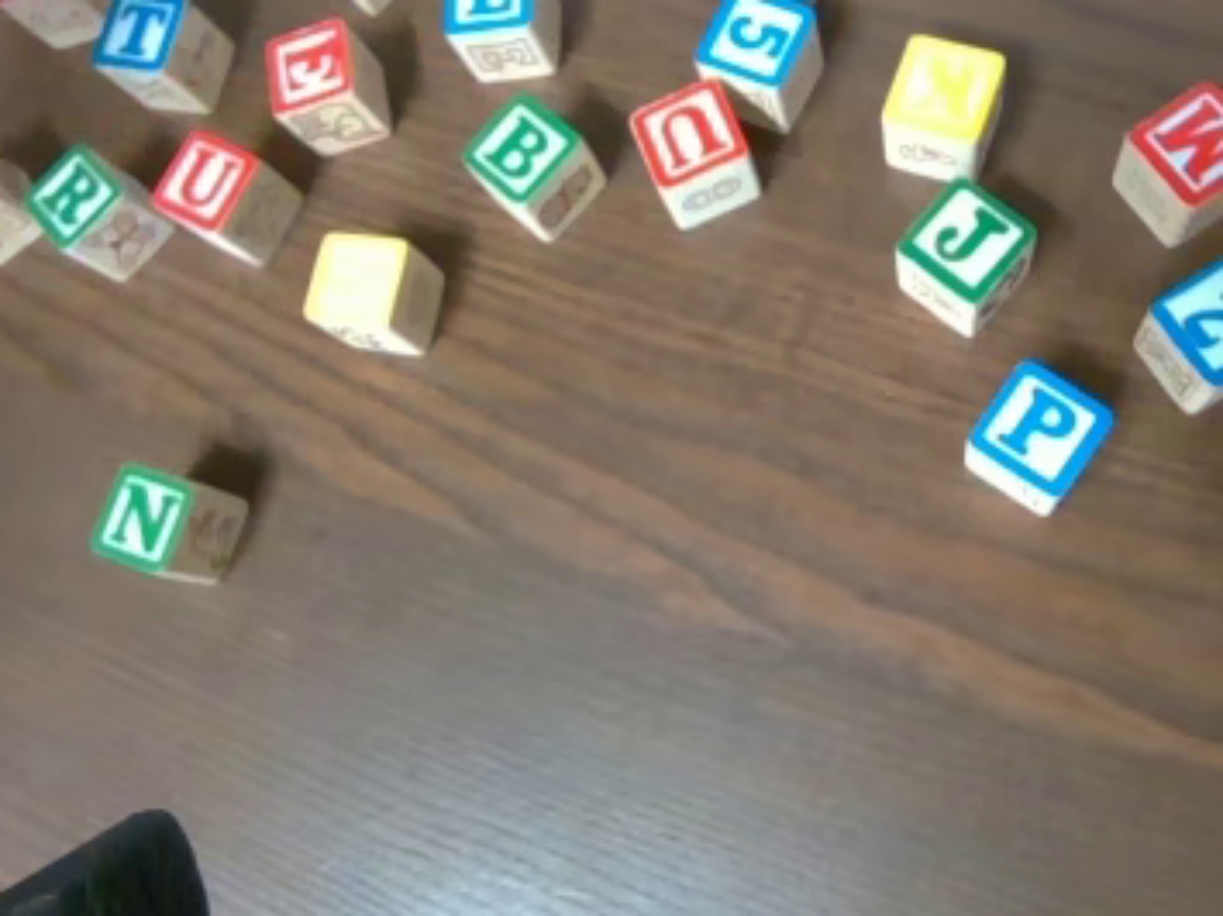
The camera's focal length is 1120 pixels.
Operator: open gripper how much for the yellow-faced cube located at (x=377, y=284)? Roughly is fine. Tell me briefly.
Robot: To grasp the yellow-faced cube located at (x=377, y=284), the gripper must open about 4cm.
